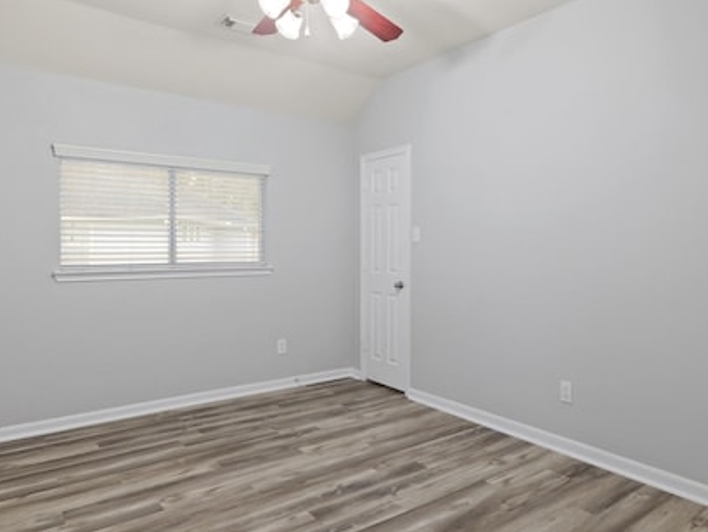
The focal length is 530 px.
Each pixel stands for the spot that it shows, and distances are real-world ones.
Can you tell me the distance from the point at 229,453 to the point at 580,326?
2.26 meters

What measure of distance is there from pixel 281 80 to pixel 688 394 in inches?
144

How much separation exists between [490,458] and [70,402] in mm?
2883

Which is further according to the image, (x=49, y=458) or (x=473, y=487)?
(x=49, y=458)

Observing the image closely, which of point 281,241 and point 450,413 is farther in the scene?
point 281,241

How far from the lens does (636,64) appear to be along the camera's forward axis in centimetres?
270

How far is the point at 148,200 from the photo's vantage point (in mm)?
4282

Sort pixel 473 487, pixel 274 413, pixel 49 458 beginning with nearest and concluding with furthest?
pixel 473 487 < pixel 49 458 < pixel 274 413

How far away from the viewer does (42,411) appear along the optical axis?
3.92m

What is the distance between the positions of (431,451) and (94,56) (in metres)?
3.42

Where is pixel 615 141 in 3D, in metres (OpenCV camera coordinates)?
(1.49, -0.71, 2.83)

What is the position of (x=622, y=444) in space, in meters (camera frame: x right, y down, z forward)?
(1.51, 0.99, 2.88)

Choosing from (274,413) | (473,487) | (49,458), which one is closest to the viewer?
(473,487)

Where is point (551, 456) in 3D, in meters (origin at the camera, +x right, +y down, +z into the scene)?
(1.19, 1.14, 3.14)

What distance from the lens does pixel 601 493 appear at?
2671 millimetres

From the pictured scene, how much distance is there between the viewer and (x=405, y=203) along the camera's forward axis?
14.5 feet

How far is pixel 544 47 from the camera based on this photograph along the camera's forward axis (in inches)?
125

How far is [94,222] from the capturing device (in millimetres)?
4083

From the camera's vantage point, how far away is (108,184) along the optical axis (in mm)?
4120

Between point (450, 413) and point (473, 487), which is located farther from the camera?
point (450, 413)

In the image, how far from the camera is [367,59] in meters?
4.18

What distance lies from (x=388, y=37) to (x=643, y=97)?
1.42 metres

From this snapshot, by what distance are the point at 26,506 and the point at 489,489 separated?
2279mm
